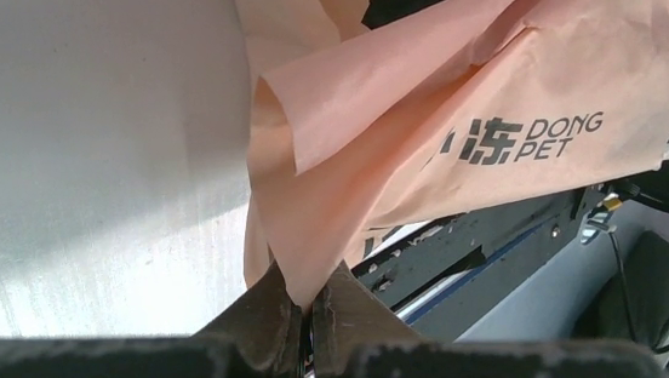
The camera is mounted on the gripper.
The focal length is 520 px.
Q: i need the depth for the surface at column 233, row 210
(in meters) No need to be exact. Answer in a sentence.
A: The camera is separated from the surface at column 233, row 210 by 0.17 meters.
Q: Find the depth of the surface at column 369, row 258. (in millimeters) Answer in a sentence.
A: In camera coordinates, the surface at column 369, row 258 has a depth of 250 millimeters.
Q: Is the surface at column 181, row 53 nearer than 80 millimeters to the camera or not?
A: No
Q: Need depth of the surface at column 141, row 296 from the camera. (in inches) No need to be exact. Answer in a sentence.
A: The surface at column 141, row 296 has a depth from the camera of 6 inches.
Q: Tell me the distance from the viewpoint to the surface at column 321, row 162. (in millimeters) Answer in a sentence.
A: Relative to the camera, the surface at column 321, row 162 sits at a depth of 108 millimeters.
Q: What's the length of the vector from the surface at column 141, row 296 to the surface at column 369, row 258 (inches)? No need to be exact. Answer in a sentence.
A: The surface at column 141, row 296 and the surface at column 369, row 258 are 5 inches apart.
